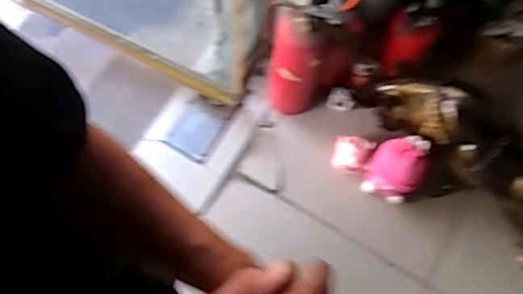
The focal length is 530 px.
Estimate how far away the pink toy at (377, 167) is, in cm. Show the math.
Edges: (330, 163), (430, 163)
Physical span ≈ 26.4 cm
Apparent span = 430 - 330 = 100 px
Depth = focal length · physical span / apparent span = 530 · 26.4 / 100 = 139.9 cm
